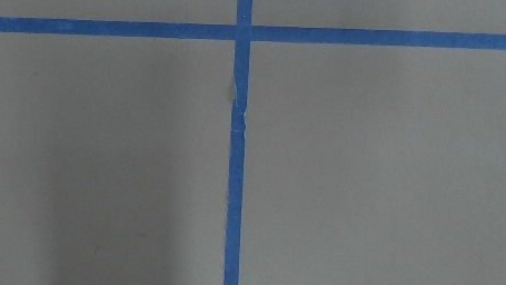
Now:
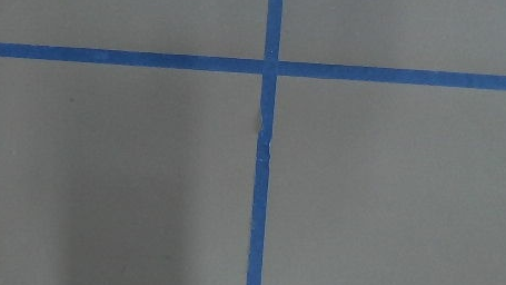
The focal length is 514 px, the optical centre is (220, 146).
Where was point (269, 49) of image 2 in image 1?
[242, 13]
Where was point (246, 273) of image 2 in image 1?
[224, 249]
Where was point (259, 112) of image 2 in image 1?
[233, 81]
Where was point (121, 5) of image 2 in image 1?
out of view
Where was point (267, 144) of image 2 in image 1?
[242, 114]
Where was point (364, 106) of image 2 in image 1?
[342, 71]
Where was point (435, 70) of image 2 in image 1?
[417, 30]
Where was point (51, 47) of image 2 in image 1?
[12, 18]
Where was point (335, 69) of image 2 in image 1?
[311, 33]
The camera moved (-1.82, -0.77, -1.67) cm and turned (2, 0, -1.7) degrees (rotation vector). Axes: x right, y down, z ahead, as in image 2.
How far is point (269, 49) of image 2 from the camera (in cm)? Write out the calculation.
Match in image 1: (242, 13)
Lens distortion: small
Without the rotation = (242, 13) rotated by (-2, 0, 1.7) degrees = (245, 33)
Disparity in x = 245 - 269 = -24 px
Pixels from centre = 245 - 220 = 25 px
Depth = (focal length * move right - pixels from centre * move ahead) / disparity = (514 * (-1.82) - 25 * (-1.67)) / (-24) = (-935.48 - (-41.75)) / (-24) = -893.73 / (-24) = 37.2 cm
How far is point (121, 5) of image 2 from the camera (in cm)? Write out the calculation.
Match in image 1: out of view, so can't triangulate
Depth ~ 36.8 cm
